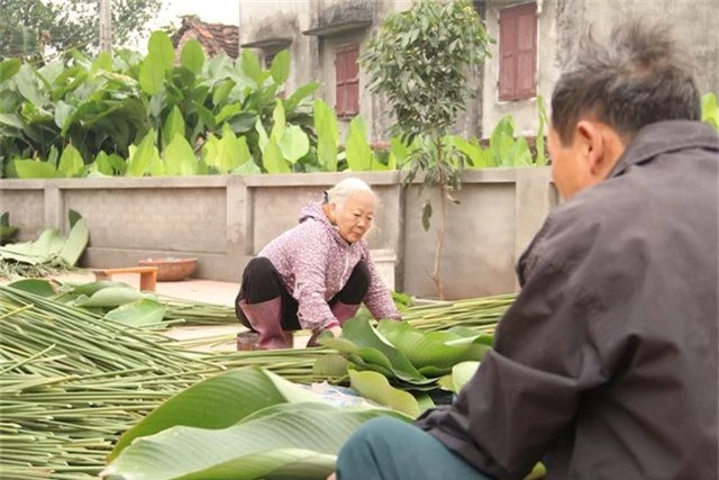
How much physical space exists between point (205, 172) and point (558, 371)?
8.53 m

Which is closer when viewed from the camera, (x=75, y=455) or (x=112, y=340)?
(x=75, y=455)

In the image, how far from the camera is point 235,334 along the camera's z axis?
481 cm

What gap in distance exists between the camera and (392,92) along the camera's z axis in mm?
7645

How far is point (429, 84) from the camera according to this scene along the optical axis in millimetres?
7605

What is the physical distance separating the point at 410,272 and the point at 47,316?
15.1ft

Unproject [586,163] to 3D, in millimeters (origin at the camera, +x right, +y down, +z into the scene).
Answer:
(312, -105, 1586)

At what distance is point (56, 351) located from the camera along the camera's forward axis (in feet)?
10.3

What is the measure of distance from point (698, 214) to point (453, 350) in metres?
1.75

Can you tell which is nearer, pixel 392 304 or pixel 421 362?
pixel 421 362

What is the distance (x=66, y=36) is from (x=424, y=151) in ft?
71.9

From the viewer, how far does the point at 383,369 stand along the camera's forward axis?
3.13m

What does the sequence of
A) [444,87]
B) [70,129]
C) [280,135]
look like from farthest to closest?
1. [70,129]
2. [280,135]
3. [444,87]

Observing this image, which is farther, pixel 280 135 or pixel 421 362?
pixel 280 135

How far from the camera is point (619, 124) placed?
60.9 inches

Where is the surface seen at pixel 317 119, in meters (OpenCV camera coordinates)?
(-0.34, -0.96, 9.19)

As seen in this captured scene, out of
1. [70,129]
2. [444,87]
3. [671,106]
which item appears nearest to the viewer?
[671,106]

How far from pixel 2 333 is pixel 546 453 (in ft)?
6.63

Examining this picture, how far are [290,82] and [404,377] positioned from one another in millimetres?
13714

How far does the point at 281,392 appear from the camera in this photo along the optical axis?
2.23 meters

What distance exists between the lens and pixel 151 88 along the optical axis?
10.9 meters

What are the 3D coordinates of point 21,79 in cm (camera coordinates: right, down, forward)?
(-354, -168, 1211)

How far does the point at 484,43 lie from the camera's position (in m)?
7.66
